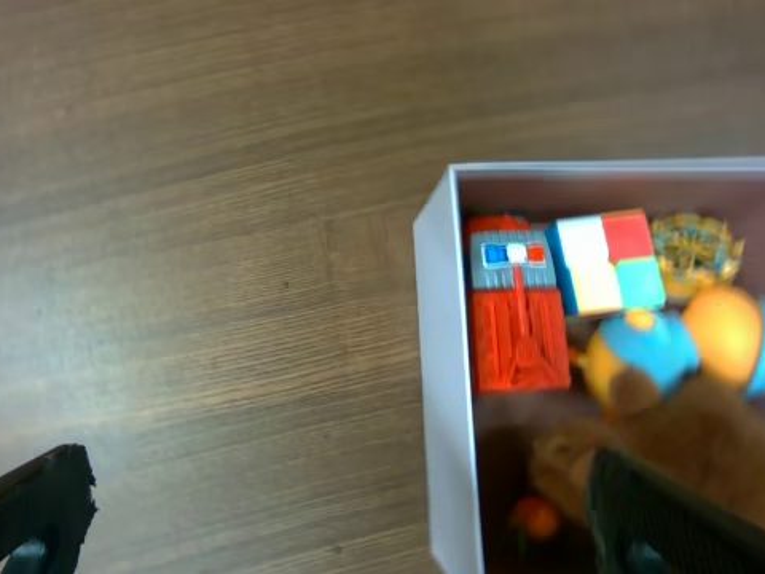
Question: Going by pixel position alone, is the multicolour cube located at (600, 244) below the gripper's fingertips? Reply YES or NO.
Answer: NO

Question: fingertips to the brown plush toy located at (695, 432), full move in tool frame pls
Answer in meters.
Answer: 0.163 meters to the right, then 0.090 meters down, then 0.111 meters forward

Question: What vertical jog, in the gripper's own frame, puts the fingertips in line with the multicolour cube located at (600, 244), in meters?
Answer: 0.025 meters down

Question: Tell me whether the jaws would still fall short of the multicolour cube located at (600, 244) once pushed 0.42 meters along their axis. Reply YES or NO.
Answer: NO

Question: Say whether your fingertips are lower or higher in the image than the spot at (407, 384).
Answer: lower

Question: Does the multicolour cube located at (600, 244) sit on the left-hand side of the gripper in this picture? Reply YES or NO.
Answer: NO

